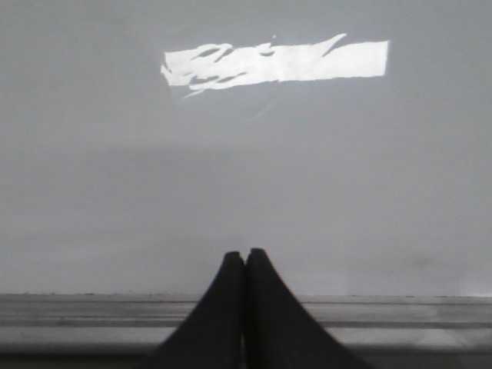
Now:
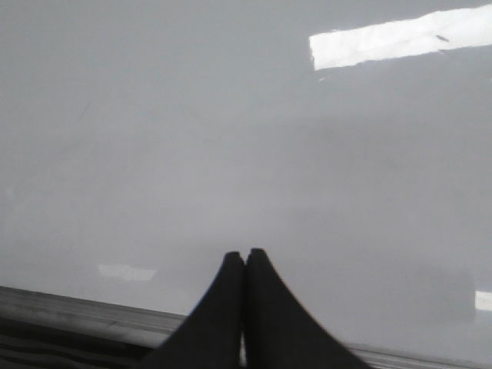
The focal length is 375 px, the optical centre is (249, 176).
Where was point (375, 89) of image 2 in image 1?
out of view
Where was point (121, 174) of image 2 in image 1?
out of view
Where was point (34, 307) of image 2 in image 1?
out of view
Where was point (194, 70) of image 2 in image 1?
out of view
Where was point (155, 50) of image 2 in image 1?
out of view
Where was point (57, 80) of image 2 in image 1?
out of view
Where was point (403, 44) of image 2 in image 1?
out of view
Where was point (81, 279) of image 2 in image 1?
out of view
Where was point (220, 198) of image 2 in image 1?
out of view
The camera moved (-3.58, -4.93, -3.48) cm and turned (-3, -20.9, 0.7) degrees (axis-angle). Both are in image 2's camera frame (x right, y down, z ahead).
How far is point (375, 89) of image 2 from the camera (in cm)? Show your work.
Same point in image 1: out of view, so can't triangulate
Depth ≈ 20.9 cm
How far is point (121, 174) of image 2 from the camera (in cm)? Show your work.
Same point in image 1: out of view, so can't triangulate
Depth ≈ 25.4 cm
